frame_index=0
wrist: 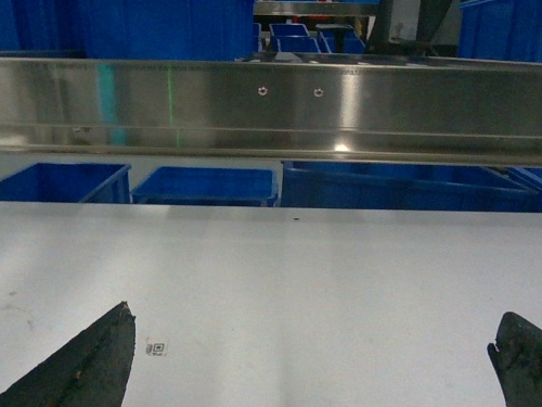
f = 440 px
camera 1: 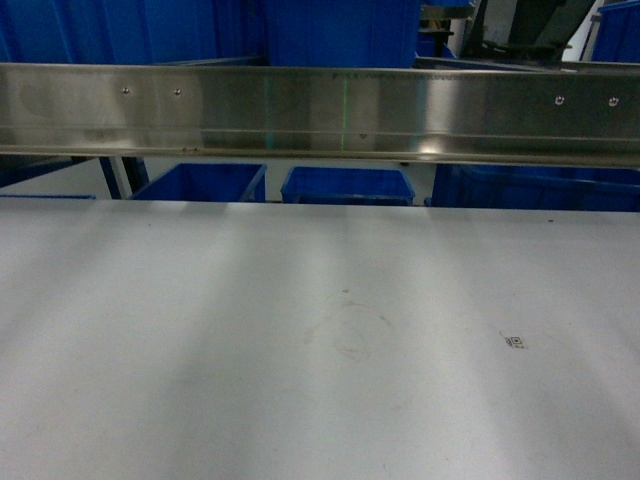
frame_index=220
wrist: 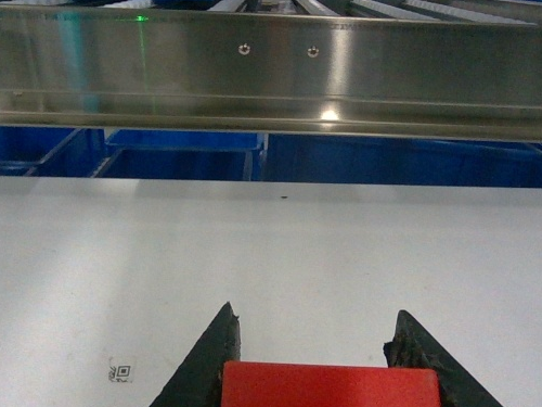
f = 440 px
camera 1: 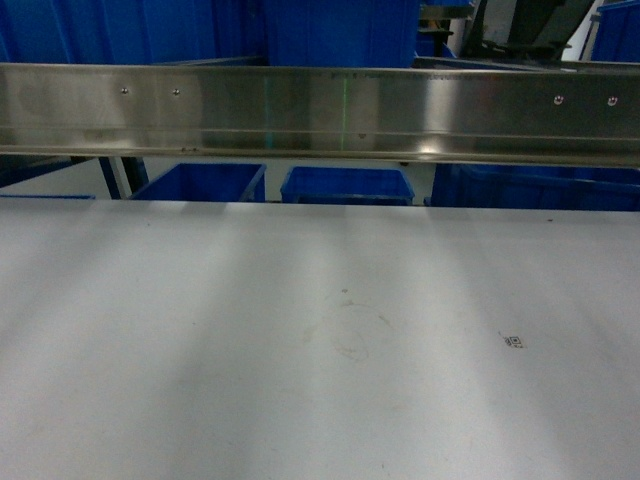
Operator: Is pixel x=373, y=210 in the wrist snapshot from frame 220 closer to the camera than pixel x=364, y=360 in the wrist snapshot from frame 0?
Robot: nope
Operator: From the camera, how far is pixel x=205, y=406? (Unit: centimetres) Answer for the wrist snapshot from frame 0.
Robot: 29.5 cm
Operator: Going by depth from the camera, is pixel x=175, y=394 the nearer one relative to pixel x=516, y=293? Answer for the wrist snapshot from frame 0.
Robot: yep
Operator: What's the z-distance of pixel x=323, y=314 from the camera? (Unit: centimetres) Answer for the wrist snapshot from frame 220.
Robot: 33.7 cm
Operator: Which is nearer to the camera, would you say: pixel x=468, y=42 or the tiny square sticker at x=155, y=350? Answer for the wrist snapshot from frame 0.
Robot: the tiny square sticker at x=155, y=350
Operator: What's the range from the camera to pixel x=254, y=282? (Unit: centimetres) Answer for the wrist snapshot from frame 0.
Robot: 41.4 cm
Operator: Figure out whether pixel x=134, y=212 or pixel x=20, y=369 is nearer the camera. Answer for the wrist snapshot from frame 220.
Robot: pixel x=20, y=369
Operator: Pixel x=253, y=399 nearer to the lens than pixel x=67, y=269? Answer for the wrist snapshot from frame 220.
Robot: yep
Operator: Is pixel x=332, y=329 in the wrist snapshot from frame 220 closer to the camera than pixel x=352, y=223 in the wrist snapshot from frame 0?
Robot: yep
